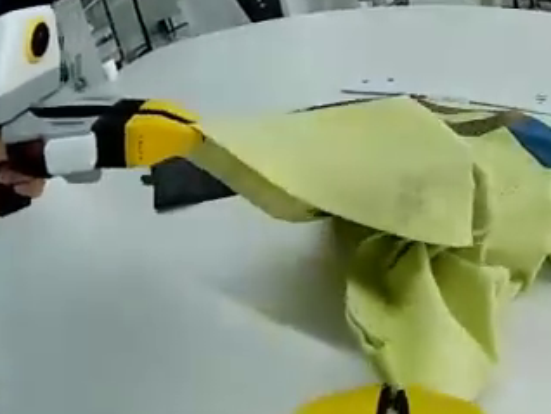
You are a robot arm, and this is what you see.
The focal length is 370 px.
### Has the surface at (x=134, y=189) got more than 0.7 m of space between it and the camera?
No

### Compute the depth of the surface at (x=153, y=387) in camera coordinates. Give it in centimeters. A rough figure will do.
21 cm

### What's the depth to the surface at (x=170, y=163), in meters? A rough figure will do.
0.42 m

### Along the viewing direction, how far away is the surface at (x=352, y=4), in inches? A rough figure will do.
105 in

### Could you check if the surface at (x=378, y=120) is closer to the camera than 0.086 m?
No

